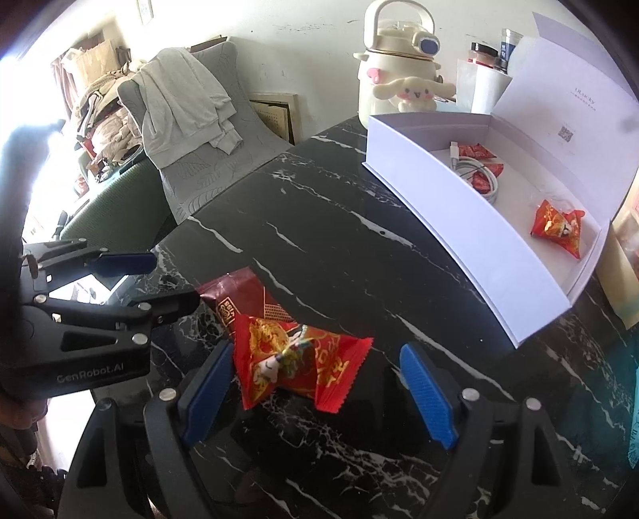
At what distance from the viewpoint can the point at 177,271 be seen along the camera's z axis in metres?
0.174

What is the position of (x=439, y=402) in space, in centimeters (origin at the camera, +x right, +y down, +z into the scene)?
(4.2, 4.4, 7.0)

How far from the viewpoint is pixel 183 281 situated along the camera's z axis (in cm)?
16.8

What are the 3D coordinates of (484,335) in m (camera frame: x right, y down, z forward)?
(0.107, 0.038, 0.129)

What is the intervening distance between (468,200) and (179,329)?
0.206 m

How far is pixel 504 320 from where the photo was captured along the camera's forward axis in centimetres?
12.7

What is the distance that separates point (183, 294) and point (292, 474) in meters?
0.119

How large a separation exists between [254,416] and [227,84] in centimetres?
90.8

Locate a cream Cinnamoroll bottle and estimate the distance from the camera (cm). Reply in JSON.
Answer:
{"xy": [395, 76], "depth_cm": 17.9}

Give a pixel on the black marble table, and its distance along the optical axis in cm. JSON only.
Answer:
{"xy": [320, 248], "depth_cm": 17.5}

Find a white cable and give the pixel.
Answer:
[473, 167]

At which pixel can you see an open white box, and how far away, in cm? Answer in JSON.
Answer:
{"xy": [459, 224], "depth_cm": 14.3}

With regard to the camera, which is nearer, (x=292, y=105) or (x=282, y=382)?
(x=282, y=382)

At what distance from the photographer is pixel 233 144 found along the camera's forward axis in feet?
2.231

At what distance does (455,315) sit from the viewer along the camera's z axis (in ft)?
0.455

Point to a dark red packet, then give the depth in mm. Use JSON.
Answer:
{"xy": [244, 302], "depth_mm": 139}

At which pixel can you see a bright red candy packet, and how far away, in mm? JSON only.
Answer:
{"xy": [296, 361], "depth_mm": 102}

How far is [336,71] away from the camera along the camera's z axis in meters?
0.511

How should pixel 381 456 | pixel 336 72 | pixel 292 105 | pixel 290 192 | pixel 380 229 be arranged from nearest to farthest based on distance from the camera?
pixel 381 456
pixel 380 229
pixel 290 192
pixel 336 72
pixel 292 105

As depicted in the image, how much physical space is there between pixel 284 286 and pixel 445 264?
0.374 feet

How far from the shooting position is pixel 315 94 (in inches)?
24.39

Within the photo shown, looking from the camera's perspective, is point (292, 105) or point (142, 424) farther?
point (292, 105)

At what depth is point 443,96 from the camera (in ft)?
0.603
